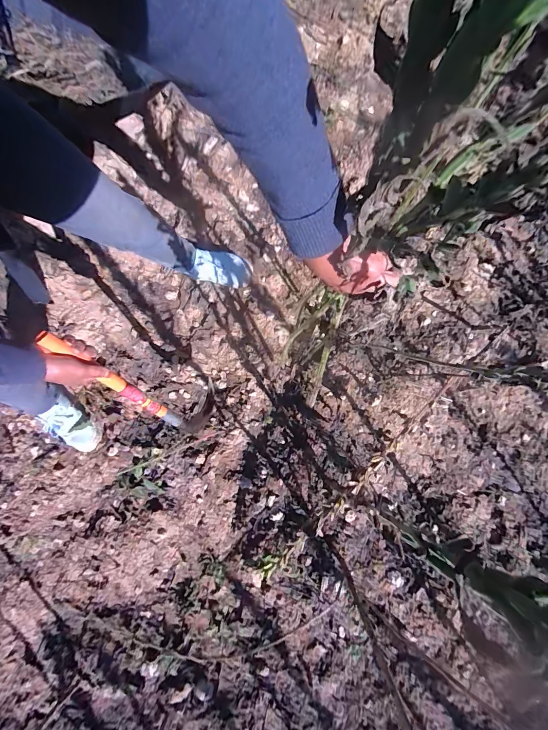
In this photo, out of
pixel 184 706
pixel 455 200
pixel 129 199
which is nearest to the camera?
pixel 455 200

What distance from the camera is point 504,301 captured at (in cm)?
102.9

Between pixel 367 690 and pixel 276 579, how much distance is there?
315mm

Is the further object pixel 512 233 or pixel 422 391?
pixel 512 233

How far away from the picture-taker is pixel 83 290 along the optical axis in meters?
0.968

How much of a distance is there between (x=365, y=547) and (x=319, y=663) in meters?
0.278

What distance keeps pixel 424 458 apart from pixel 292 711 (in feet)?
2.253

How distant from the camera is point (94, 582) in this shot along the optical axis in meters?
0.824

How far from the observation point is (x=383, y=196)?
0.257 metres

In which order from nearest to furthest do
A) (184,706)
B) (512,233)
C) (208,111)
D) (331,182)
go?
1. (208,111)
2. (331,182)
3. (184,706)
4. (512,233)

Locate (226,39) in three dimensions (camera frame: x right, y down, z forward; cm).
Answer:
(-2.6, -18.1, 18.5)

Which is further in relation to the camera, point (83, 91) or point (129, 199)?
point (83, 91)

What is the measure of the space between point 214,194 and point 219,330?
1.487ft

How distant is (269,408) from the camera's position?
3.204 feet

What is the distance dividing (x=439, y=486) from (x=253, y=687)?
68.4 cm

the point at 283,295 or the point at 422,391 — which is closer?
the point at 422,391

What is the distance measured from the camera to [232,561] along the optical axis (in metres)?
0.884

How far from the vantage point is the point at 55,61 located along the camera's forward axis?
0.949 meters

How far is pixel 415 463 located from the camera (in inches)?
37.46

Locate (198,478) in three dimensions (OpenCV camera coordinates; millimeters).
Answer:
(-208, 315, 920)

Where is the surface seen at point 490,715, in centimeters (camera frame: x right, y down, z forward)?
(48.4, 78.3, 74.4)

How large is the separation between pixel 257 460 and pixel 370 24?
1666 millimetres

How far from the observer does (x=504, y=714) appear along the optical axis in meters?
0.741
